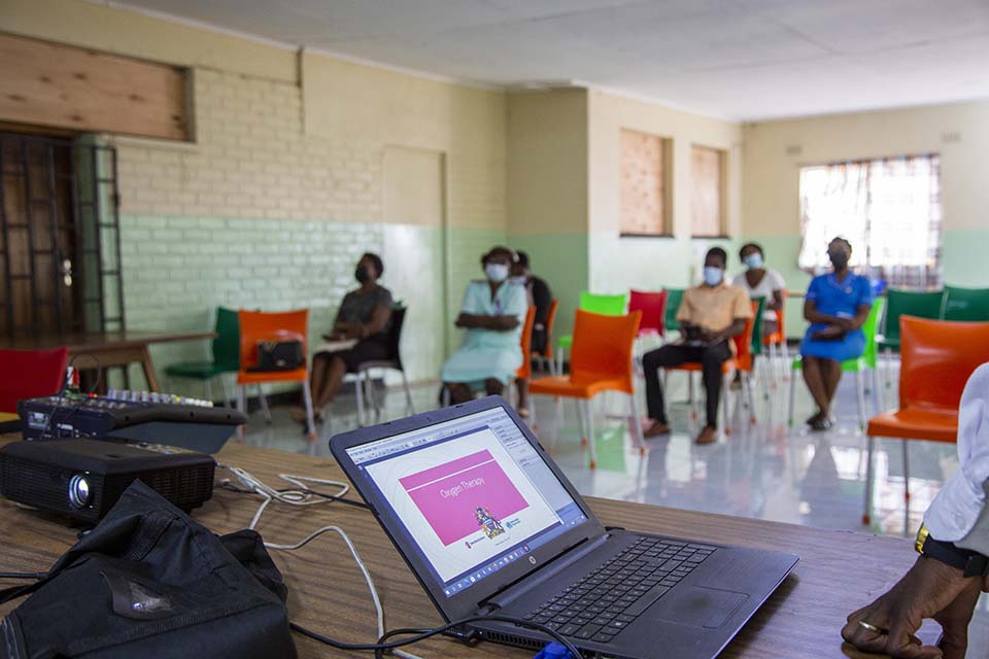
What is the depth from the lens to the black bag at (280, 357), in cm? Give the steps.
Edge pixels: (248, 369), (304, 363)
Real span parallel to the image plane ≈ 35.2 cm
Span in the image = √((304 − 248)² + (369 − 363)²) = 56 px
Focal length ≈ 920 px
Depth = focal length × real span ÷ span in the image = 920 × 35.2 ÷ 56 = 578.3 cm
